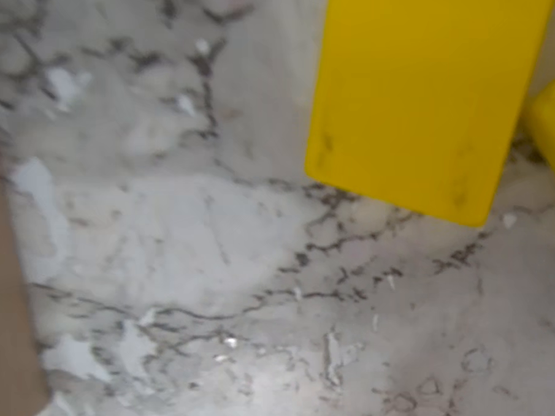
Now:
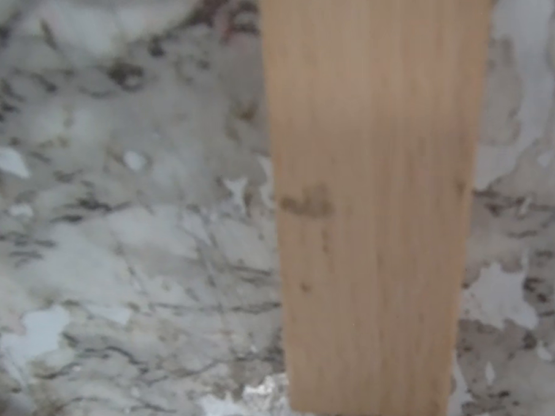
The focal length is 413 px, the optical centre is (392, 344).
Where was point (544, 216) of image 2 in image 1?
[89, 306]
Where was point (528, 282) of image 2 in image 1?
[94, 349]
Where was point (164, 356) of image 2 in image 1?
out of view
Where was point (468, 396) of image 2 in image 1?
out of view
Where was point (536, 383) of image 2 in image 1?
out of view
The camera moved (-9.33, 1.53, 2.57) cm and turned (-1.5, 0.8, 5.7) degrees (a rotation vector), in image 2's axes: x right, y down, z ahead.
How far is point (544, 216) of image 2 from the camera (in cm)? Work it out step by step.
Match in image 1: (89, 306)
Lens distortion: small, but non-square pixels can throw off triangulation
Depth ≈ 6.5 cm
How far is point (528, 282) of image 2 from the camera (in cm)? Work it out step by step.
Match in image 1: (94, 349)
Lens distortion: small
Without the rotation = (94, 349) rotated by (1.5, -0.8, -5.7) degrees = (87, 368)
Shift in x = 87 − 528 = -441 px
Pixels from centre = 87 − 392 = -305 px
Depth = (focal length × move right − pixels from centre × move ahead) / shift = (413 × (-9.33) − (-305) × 2.57) / (-441) = (-3853.29 − (-783.85)) / (-441) = -3069.44 / (-441) = 7.0 cm
